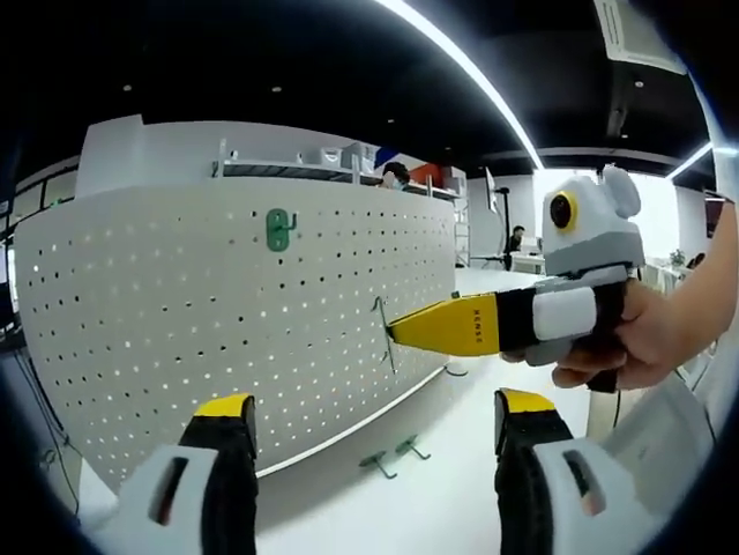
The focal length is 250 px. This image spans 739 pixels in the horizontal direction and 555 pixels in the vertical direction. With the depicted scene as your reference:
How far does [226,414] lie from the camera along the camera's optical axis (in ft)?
0.25

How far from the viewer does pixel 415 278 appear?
409 mm

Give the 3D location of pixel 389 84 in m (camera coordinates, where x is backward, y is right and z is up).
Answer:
(-2.122, 0.196, 2.272)

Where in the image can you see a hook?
[386,330]

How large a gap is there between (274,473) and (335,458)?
9.5 cm

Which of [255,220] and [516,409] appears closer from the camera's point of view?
[516,409]

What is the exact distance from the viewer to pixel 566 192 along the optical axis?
11.3 centimetres

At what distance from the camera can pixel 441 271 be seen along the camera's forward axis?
0.47 metres

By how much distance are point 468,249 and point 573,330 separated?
4964 millimetres

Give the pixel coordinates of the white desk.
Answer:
(462, 486)

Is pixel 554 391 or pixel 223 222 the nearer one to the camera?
pixel 223 222

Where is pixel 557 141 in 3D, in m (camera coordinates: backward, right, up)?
(-2.949, 3.400, 2.603)

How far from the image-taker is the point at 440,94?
2.29m

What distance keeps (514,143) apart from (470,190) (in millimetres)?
1571

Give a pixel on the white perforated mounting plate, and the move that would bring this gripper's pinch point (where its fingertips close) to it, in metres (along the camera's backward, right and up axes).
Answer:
(173, 312), offset (-0.046, -0.183, 0.023)

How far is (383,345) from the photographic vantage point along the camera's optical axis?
375mm

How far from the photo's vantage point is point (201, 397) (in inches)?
7.49

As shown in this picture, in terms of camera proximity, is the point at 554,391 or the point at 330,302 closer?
the point at 330,302

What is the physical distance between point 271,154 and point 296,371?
2.88 meters

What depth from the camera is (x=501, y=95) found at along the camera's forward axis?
73.01 inches
